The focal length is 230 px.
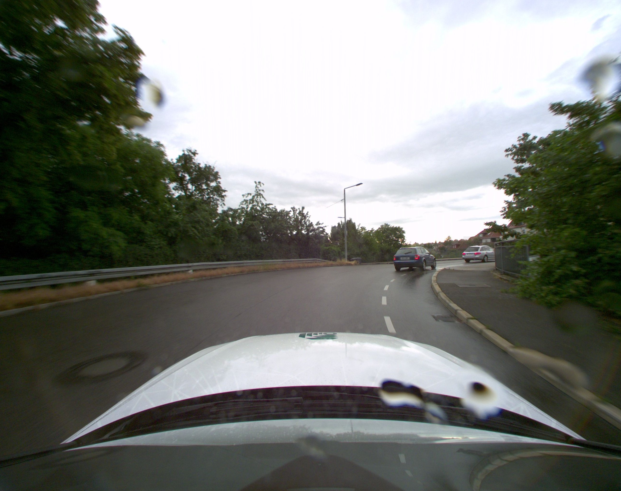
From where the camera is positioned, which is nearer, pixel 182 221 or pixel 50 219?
pixel 50 219

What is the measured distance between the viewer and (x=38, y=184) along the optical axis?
8.43m

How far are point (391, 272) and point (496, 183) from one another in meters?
7.26

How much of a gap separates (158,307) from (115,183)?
7149 millimetres

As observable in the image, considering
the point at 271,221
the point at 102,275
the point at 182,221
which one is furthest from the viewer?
the point at 271,221

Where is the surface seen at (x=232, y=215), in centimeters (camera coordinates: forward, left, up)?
(2050, 724, 252)

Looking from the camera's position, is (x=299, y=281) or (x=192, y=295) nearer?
(x=192, y=295)

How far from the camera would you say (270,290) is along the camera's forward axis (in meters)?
8.11

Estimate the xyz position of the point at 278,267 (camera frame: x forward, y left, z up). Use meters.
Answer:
(17.10, 2.68, -1.70)

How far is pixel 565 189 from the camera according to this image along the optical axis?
16.1 ft

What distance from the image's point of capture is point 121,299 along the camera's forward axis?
6800 mm

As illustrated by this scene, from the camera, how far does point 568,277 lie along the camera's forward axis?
16.6 feet

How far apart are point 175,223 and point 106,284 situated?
22.9ft

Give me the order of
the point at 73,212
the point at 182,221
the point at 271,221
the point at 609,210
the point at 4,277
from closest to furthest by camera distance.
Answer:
the point at 609,210
the point at 4,277
the point at 73,212
the point at 182,221
the point at 271,221

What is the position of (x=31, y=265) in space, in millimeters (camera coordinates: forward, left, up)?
(8355, 10204, -746)

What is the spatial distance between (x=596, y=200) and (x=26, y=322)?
11.2 metres

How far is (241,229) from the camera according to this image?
2244cm

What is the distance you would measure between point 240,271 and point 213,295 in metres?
6.64

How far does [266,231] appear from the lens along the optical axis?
20192 mm

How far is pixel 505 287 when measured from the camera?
6509 mm

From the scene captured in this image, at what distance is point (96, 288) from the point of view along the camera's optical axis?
22.6 ft

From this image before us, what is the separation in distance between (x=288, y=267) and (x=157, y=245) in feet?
28.3

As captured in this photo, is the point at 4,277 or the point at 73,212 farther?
the point at 73,212
